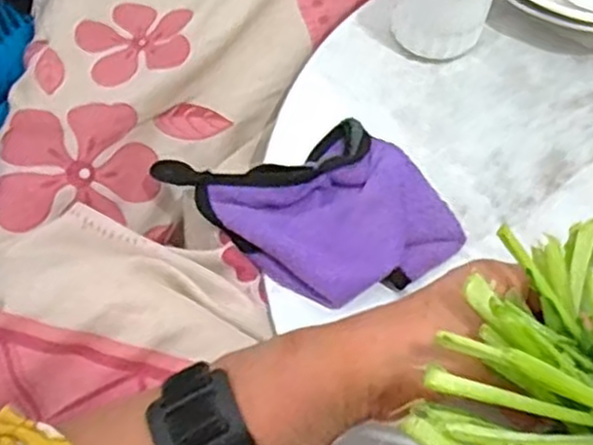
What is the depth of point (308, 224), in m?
0.420
